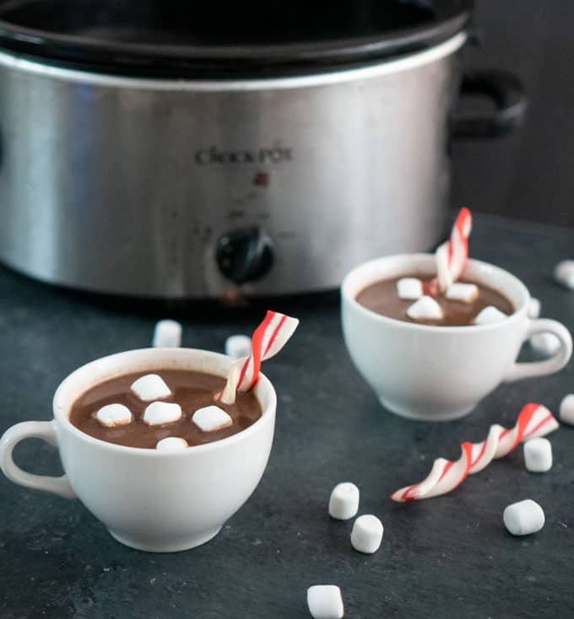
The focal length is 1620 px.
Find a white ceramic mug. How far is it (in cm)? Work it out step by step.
Position in the image: (441, 350)
Edges: (344, 335), (569, 355)
Size in the image = √((569 − 344)² + (355 − 335)²) = 226 px
True size ≈ 10.0 cm
Depth = focal length × true size / size in the image = 1620 × 10.0 / 226 = 71.7 cm
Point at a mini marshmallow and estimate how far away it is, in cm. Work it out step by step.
Position in the image: (523, 518)
Edges: (504, 521), (544, 514)
Size in the image = √((544 − 504)² + (521 − 514)²) = 41 px
True size ≈ 1.6 cm
Depth = focal length × true size / size in the image = 1620 × 1.6 / 41 = 63.2 cm
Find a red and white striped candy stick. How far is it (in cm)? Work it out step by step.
Position in the image: (480, 454)
Edges: (398, 501), (551, 413)
Size in the image = √((551 − 398)² + (501 − 413)²) = 177 px
True size ≈ 7.7 cm
Depth = focal length × true size / size in the image = 1620 × 7.7 / 177 = 70.5 cm
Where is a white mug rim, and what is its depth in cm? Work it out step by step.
Position in the image: (152, 452)
Edges: (52, 403), (275, 408)
Size in the image = √((275 − 52)² + (408 − 403)²) = 223 px
True size ≈ 8.5 cm
Depth = focal length × true size / size in the image = 1620 × 8.5 / 223 = 61.7 cm
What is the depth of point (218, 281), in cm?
80.9
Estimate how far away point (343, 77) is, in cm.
77.4
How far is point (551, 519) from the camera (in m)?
0.674
